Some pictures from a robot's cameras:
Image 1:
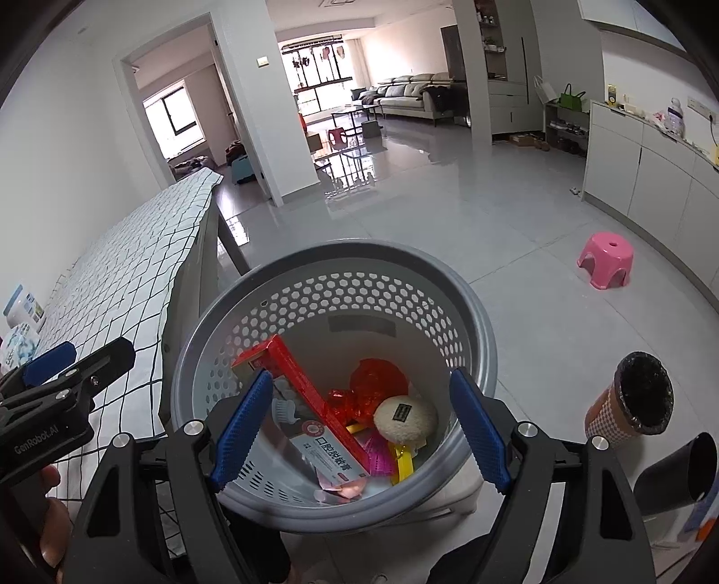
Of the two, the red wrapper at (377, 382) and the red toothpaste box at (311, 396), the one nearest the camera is the red toothpaste box.
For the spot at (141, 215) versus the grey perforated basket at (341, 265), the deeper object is the spot at (141, 215).
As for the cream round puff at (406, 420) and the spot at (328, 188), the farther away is the spot at (328, 188).
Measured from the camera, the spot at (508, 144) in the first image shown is 258.2 centimetres away.
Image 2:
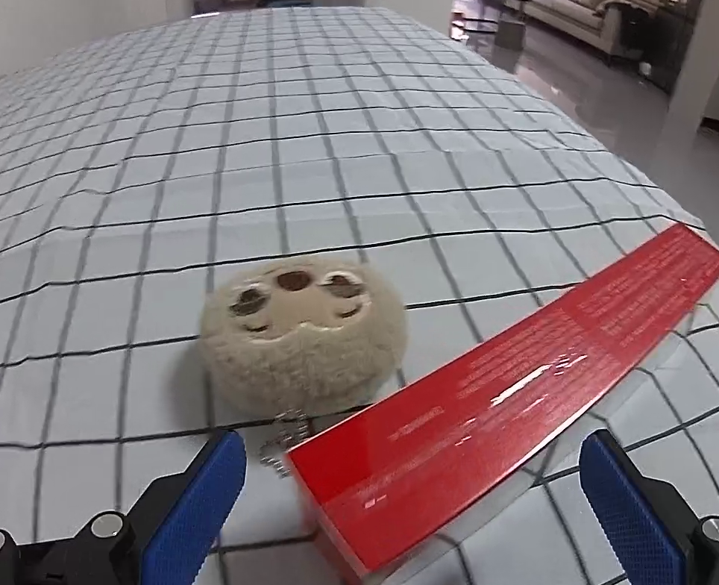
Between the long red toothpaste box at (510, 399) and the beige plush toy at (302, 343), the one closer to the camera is the long red toothpaste box.
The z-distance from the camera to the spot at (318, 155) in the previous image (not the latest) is 309.9 centimetres.
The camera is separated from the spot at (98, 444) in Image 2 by 15.6 centimetres.
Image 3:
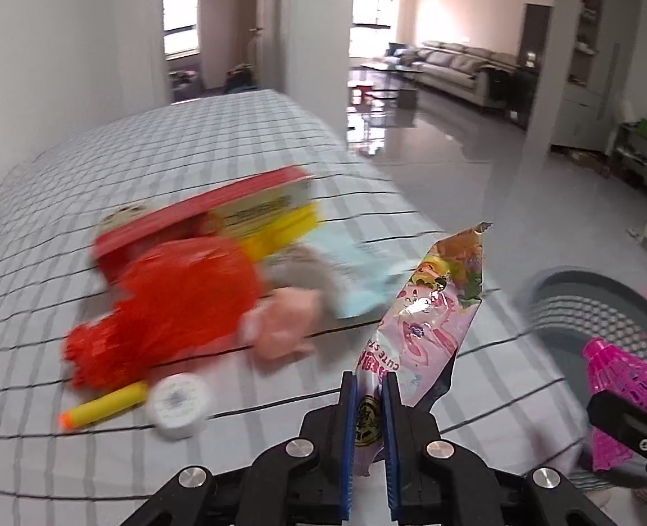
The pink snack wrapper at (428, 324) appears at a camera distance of 13.9 centimetres.
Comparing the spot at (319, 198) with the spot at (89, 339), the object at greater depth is the spot at (319, 198).
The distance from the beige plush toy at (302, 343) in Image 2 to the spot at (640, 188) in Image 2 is 30.5 centimetres.
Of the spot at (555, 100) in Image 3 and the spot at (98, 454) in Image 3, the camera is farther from the spot at (555, 100) in Image 3.
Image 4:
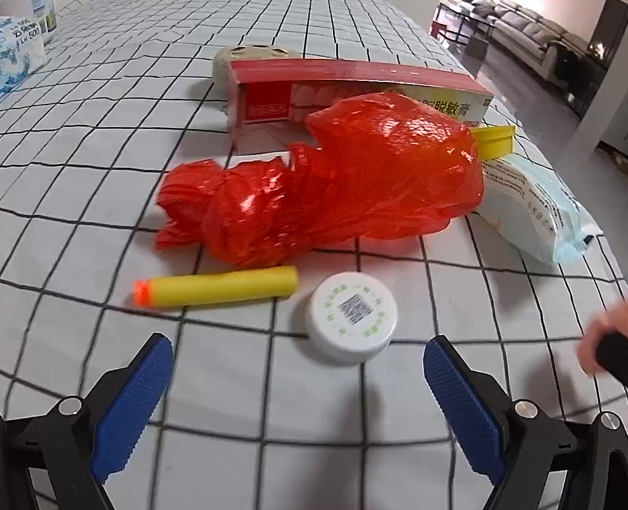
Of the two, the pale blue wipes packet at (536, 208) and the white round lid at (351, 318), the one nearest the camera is the white round lid.
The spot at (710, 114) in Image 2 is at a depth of 253.0 centimetres.
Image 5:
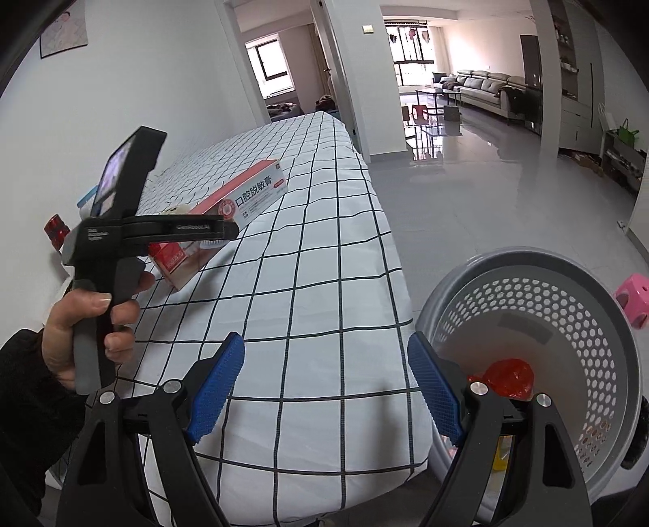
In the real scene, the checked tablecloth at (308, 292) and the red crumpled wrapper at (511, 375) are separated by 31.0 centimetres, point to point.
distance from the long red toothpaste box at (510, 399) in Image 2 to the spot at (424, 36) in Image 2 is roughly 64.1 centimetres
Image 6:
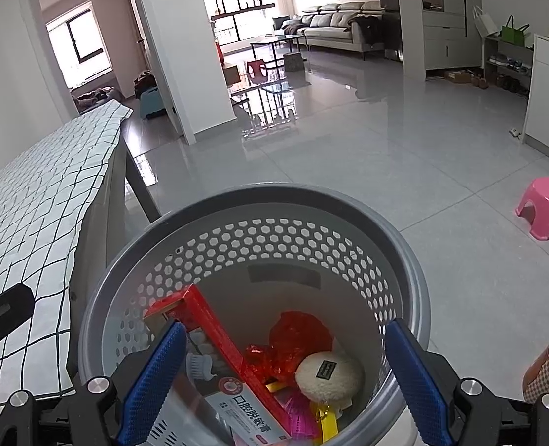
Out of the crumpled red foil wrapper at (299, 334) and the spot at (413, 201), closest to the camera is the crumpled red foil wrapper at (299, 334).
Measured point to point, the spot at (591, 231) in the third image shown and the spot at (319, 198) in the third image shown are 225.1 centimetres apart.
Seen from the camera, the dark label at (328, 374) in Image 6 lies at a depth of 31.3 centimetres.
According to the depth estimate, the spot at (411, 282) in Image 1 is 26.9 centimetres from the camera.
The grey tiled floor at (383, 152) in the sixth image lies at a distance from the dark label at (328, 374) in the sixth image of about 167.1 centimetres.
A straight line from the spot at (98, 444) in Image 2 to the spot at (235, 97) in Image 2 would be 34.5 centimetres long.
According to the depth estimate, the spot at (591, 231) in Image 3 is 178.1 centimetres from the camera.
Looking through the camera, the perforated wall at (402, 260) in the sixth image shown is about 19.6 centimetres away.
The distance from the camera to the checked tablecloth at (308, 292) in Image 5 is 20.3 centimetres.
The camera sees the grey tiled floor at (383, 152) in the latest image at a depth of 174.7 centimetres.
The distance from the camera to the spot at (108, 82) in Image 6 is 483.1 centimetres.
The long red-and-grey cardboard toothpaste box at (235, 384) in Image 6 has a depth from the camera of 27.3 centimetres.
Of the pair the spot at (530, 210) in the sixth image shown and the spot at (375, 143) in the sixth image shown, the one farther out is the spot at (375, 143) in the sixth image shown.
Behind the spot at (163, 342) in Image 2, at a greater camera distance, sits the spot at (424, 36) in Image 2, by 41.1 centimetres.
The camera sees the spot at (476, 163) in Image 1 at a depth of 222.1 centimetres.
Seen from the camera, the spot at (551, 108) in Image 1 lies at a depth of 223.2 centimetres.
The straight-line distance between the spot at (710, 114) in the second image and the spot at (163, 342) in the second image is 384.9 centimetres.
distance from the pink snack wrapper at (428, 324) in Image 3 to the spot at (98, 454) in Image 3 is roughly 21.7 centimetres
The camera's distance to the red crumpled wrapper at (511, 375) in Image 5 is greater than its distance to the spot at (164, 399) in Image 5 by 19.8 centimetres.
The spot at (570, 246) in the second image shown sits 24.9 centimetres from the camera.
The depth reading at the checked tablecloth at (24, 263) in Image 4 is 13.5 centimetres.
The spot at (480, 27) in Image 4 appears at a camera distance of 408.9 centimetres.
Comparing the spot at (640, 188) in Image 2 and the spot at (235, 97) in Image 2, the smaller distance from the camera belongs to the spot at (640, 188) in Image 2.
